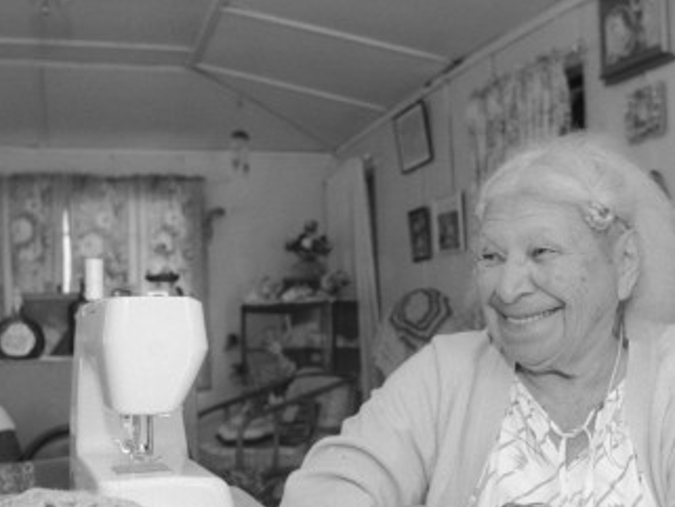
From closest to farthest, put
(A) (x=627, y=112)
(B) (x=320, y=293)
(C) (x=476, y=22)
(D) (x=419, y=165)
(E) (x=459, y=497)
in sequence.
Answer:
(E) (x=459, y=497), (A) (x=627, y=112), (C) (x=476, y=22), (D) (x=419, y=165), (B) (x=320, y=293)

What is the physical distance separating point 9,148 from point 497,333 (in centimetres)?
724

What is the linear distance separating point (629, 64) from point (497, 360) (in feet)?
9.04

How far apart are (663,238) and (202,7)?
4.16 metres

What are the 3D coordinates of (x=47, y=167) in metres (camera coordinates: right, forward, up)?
(-2.41, 8.15, 0.71)

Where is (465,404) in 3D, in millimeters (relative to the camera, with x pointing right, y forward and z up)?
(206, 1529, -243)

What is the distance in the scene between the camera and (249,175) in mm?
8437

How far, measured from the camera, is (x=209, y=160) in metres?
8.42

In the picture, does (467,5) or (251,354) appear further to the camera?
(251,354)

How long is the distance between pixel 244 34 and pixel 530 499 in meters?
4.68

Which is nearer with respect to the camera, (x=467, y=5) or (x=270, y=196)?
(x=467, y=5)

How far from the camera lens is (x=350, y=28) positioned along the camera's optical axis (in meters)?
5.36

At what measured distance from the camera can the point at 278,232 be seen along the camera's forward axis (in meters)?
8.50

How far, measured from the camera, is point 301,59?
6122 millimetres

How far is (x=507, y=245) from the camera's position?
1.53 meters

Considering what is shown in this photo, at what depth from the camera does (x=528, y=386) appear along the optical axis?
1552 mm

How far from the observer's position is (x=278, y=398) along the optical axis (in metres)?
6.51

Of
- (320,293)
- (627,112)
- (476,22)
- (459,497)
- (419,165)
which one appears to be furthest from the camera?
(320,293)

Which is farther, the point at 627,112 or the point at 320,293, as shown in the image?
the point at 320,293

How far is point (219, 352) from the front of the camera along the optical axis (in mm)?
8209

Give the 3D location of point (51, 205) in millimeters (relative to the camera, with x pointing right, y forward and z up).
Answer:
(-2329, 7963, 387)

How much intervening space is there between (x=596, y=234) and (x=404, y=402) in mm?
406

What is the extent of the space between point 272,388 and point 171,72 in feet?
7.51
